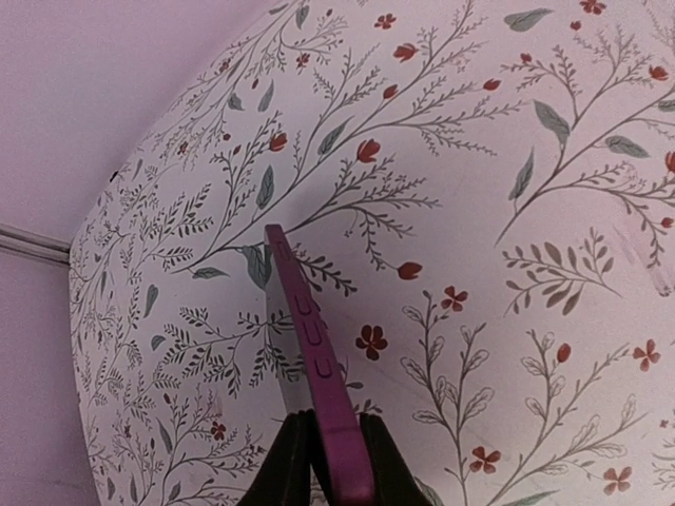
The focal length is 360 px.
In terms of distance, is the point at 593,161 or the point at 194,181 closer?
the point at 593,161

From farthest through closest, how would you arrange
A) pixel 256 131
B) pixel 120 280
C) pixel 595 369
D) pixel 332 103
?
pixel 120 280 → pixel 256 131 → pixel 332 103 → pixel 595 369

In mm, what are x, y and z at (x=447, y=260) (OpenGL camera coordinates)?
(53, -6, -162)

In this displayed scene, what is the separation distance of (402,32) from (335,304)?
0.593 ft

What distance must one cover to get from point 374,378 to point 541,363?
0.08 metres

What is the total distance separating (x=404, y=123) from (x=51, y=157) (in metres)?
0.43

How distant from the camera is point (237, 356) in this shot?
215 mm

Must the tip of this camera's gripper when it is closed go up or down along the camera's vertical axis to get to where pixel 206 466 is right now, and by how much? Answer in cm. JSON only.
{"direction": "down", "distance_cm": 10.1}

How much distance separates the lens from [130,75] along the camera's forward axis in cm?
32.3

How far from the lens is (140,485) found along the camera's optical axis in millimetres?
245

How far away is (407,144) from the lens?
187mm

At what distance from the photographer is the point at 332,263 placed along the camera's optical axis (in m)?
0.20

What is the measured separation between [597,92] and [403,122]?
4.31 inches

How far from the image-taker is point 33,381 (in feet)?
1.14

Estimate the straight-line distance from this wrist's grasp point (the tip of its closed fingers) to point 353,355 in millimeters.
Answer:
82

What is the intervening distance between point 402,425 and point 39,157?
0.49 metres

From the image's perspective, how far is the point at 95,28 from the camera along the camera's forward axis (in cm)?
26.2

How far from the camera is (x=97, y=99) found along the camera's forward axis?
1.072 feet

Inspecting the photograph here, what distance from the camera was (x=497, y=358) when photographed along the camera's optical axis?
5.48 inches

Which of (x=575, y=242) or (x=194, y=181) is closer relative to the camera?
(x=575, y=242)

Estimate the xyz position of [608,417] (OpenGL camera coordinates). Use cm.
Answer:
(11.3, -7.0, -10.7)

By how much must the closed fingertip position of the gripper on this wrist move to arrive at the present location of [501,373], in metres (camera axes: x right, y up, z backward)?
(0.071, -0.002, -0.043)

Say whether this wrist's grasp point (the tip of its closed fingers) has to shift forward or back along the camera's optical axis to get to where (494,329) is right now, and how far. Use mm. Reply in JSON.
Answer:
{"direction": "forward", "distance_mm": 50}

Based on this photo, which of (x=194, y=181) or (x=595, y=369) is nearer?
(x=595, y=369)

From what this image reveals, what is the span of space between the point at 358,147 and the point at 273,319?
11.3 centimetres

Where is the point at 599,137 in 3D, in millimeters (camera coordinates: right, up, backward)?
(126, 52, -133)

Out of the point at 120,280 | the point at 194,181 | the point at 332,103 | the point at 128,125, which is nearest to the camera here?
the point at 332,103
